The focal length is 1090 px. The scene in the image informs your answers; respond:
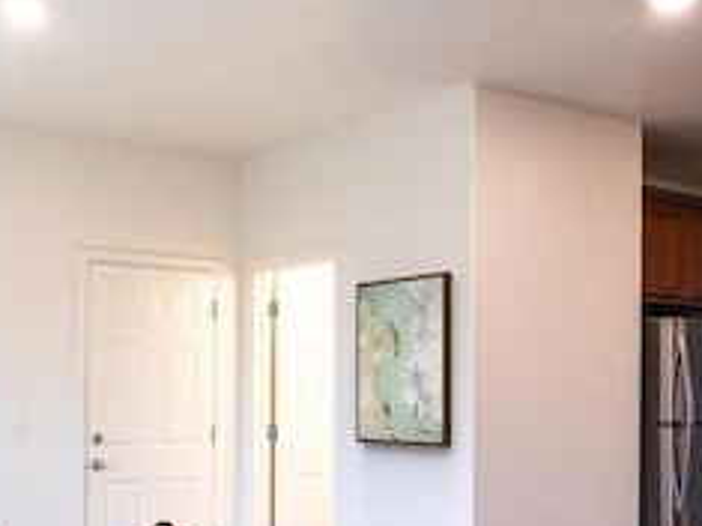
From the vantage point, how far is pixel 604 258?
557 cm

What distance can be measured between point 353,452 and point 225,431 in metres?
1.05

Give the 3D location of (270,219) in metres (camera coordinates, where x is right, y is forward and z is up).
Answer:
(-0.47, 6.22, 0.24)

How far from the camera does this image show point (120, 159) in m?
5.97

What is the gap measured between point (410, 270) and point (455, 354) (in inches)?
19.6

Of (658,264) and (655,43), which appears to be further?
(658,264)

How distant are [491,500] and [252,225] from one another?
2.25m

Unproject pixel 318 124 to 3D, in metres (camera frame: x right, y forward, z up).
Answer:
(-0.18, 5.72, 0.71)

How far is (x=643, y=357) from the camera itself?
5856 millimetres

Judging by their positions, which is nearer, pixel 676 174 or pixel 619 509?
pixel 619 509

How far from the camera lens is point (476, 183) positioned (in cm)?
501

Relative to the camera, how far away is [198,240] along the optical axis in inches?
246

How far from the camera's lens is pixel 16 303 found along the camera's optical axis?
18.0 ft

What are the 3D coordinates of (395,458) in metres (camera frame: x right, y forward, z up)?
(0.21, 5.32, -0.95)

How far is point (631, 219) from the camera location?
18.8 feet

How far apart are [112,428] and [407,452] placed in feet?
5.45

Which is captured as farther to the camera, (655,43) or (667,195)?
(667,195)

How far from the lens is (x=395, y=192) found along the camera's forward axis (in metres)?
5.41

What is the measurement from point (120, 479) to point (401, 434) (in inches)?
65.1

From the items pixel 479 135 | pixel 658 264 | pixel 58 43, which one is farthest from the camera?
pixel 658 264

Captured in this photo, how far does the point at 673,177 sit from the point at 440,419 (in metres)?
3.04

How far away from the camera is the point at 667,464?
5.76 meters

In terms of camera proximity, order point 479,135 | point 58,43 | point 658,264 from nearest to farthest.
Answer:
1. point 58,43
2. point 479,135
3. point 658,264
